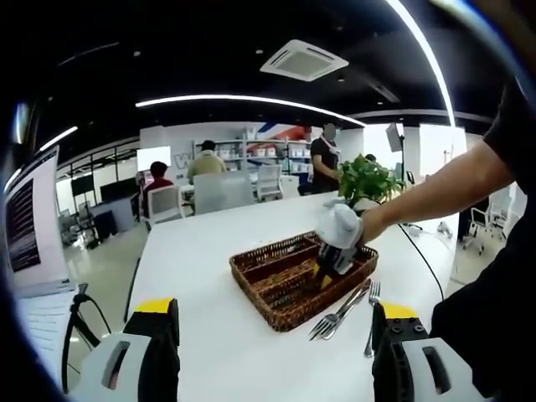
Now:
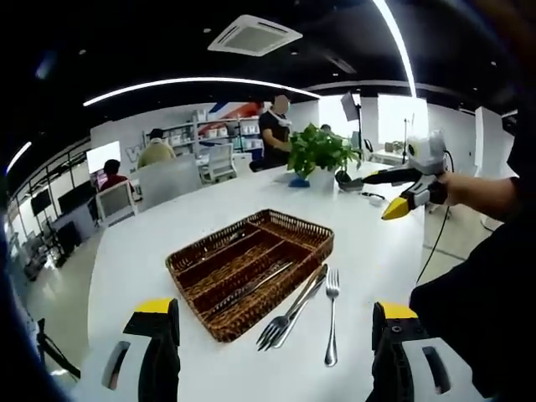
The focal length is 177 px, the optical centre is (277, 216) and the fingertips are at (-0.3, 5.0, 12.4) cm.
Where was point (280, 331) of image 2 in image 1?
[330, 326]
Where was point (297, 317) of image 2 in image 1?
[345, 317]
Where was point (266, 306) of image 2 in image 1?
[320, 305]
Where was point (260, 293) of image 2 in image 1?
[314, 295]
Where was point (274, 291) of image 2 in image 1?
[326, 294]
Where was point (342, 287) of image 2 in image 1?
[381, 297]
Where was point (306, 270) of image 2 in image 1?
[354, 282]
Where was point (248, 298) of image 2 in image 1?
[304, 298]
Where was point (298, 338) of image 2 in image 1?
[344, 333]
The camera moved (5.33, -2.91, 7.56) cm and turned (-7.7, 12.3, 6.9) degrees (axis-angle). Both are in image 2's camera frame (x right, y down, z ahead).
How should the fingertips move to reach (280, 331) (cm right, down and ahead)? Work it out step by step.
In image 1: (330, 326)
Lens distortion: significant, but it mostly cancels in the depth
With the camera's turn undone = (330, 326) rotated by (7.7, -12.3, -6.9) degrees = (298, 287)
Parallax in y = 287 - 331 = -44 px
Pixels from centre = 287 - 216 = 71 px
Depth = (focal length × move down - pixels from centre × move ahead) / parallax = (177 × (-2.91) - 71 × 7.56) / (-44) = (-515.07 - 536.76) / (-44) = -1051.83 / (-44) = 23.9 cm
Right of the camera ≈ 0.3 cm
Down from the camera ≈ 18.1 cm
Offset = (right, down, depth) - fingertips = (0.3, 18.1, 23.9) - (-0.3, 5.0, 12.4) = (0.6, 13.1, 11.5) cm
Would the fingertips close on that exact spot? no
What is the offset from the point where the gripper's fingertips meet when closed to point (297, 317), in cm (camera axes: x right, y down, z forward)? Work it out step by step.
In image 1: (345, 317)
Lens distortion: too large to triangulate
Estimated depth ≈ 27.5 cm
Right of the camera ≈ 3.5 cm
Down from the camera ≈ 17.8 cm
Offset = (right, down, depth) - fingertips = (3.5, 17.8, 27.5) - (-0.3, 5.0, 12.4) = (3.8, 12.8, 15.1) cm
Would the fingertips close on that exact spot? no
